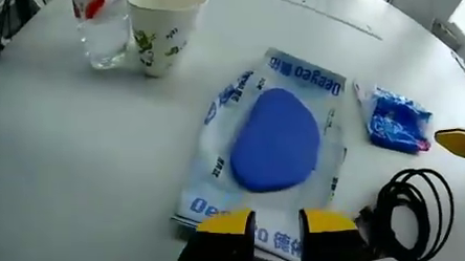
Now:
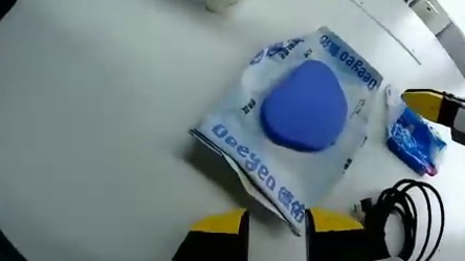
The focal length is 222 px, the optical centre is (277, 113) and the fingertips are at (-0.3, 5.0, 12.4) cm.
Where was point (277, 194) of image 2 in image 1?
[273, 242]
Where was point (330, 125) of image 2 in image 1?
[305, 150]
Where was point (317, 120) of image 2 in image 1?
[290, 151]
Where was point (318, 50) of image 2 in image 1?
[271, 76]
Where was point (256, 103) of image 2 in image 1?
[224, 161]
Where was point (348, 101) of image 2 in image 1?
[316, 117]
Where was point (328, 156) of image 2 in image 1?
[312, 184]
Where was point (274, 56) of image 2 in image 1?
[228, 101]
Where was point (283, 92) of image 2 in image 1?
[248, 138]
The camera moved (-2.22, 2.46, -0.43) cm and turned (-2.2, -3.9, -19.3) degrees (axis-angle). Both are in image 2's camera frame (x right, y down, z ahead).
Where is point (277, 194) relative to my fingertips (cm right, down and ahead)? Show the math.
In image 1: (273, 242)
Lens distortion: too large to triangulate
Depth by eye ≈ 14.0 cm
Right of the camera ≈ 0.0 cm
Down from the camera ≈ 5.4 cm
From the fingertips = (right, down, depth) - fingertips = (0.0, 5.4, 14.0) - (-0.3, 5.0, 12.4) = (0.3, 0.4, 1.6) cm
Between the fingers? no
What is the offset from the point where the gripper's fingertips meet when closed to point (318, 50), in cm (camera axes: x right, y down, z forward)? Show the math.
In image 1: (271, 76)
Lens distortion: too large to triangulate
Depth by eye ≈ 24.4 cm
Right of the camera ≈ 4.7 cm
Down from the camera ≈ -7.2 cm
From the fingertips = (right, down, depth) - fingertips = (4.7, -7.2, 24.4) - (-0.3, 5.0, 12.4) = (5.0, -12.2, 12.0) cm
Between the fingers? no
